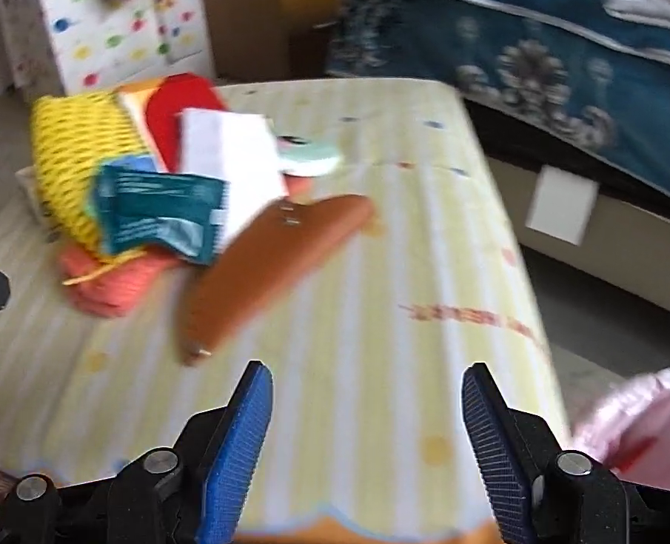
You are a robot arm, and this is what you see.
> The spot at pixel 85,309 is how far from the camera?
10.1 in
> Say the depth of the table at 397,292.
10.0 in
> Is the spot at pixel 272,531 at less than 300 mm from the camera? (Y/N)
Y
